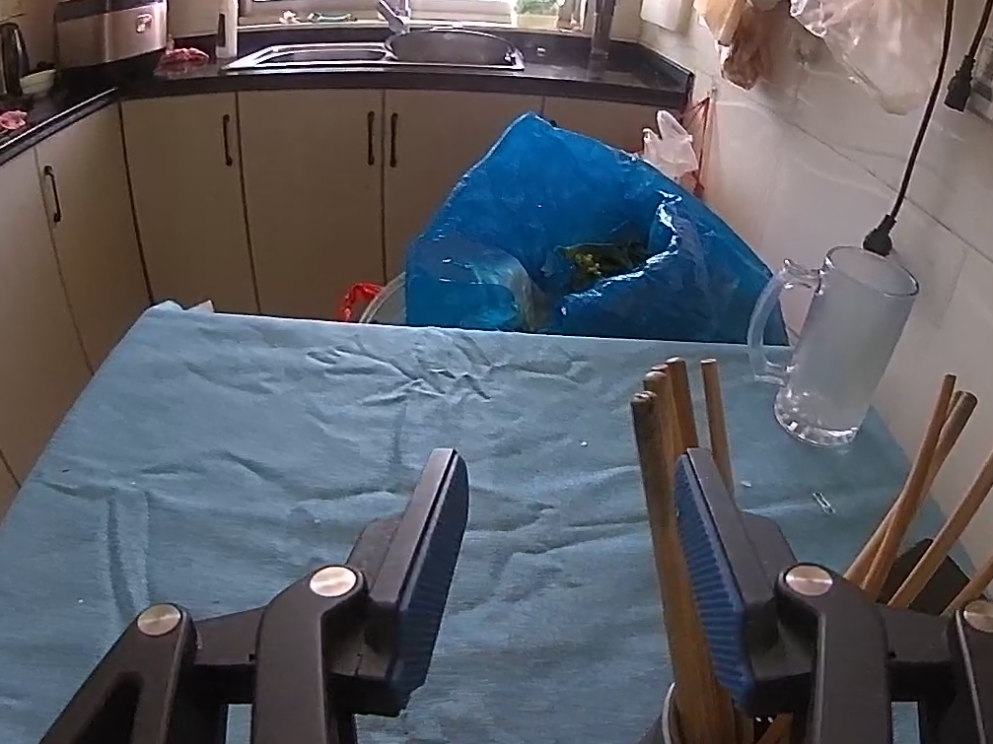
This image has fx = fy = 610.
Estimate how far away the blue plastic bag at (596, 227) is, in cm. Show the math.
Real span ≈ 38.8 cm
Endpoints: (432, 217), (737, 236)
Apparent span = √((737 − 432)² + (236 − 217)²) = 306 px
Depth = focal length × real span ÷ apparent span = 610 × 38.8 ÷ 306 = 77.3 cm
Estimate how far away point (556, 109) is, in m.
1.361
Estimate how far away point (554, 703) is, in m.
0.267
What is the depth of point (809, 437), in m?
0.474
